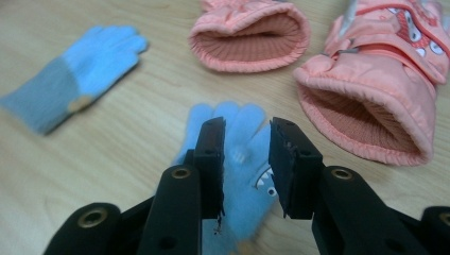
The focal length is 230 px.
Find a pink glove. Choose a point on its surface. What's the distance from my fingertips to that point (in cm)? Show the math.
Where the fingertips would meet: pixel (242, 140), depth ~ 11.2 cm
Pink glove: pixel (248, 38), depth ~ 19.2 cm
Forward = object depth - fingertip depth = 19.2 - 11.2 = 8.0 cm
Right of the fingertips ~ 1.1 cm
Down from the fingertips ~ -8.0 cm
Distance = sqrt(forward**2 + right**2 + down**2) = sqrt(8.0**2 + 1.1**2 + (-8.0)**2) = 11.4 cm
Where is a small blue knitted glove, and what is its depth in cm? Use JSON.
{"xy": [248, 190], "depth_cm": 14.7}
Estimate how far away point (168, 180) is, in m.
0.068
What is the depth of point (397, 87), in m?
0.129
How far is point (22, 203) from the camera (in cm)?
15.7
